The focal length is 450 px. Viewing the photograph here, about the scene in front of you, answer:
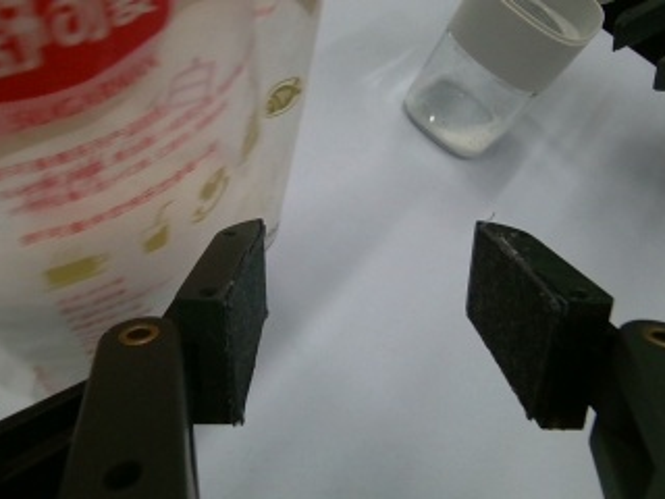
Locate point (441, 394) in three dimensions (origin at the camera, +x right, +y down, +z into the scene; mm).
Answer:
(57, 76, 237)

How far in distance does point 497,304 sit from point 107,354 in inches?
2.86

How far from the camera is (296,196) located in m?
0.267

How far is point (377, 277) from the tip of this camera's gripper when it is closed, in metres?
0.148

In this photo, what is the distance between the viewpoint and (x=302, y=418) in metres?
0.209

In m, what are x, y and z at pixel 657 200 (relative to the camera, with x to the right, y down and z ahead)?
(0.271, -0.041, 0.378)

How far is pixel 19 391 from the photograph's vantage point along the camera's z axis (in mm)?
181

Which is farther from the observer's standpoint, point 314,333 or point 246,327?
point 314,333

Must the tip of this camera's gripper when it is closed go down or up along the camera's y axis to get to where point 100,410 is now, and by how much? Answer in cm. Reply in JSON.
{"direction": "down", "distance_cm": 1.8}

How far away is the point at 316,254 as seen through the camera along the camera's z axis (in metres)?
0.253

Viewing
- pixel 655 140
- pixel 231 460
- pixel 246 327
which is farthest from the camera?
pixel 655 140

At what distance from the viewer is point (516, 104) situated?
281 millimetres

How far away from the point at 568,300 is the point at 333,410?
0.164 meters

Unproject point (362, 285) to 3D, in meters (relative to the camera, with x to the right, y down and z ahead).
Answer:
(0.017, 0.020, 0.253)

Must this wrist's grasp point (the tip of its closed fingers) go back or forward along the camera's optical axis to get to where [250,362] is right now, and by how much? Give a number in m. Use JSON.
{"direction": "back", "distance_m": 0.021}

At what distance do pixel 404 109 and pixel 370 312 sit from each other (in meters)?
0.167

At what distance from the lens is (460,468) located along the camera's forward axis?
22.2 cm

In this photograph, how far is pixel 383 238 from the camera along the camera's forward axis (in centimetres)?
27.3

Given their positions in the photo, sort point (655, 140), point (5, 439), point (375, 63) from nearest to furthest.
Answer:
1. point (5, 439)
2. point (375, 63)
3. point (655, 140)

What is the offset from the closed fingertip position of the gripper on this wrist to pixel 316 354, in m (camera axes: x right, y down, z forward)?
(-0.016, 0.050, 0.114)

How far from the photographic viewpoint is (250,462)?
0.634 feet

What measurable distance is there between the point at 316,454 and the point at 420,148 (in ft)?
0.697

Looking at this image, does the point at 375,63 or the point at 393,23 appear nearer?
the point at 375,63

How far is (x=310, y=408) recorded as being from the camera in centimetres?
21.2

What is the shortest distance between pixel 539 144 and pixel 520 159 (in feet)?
0.098

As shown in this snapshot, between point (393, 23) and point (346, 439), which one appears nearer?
point (346, 439)

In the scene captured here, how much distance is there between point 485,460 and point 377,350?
0.077 meters
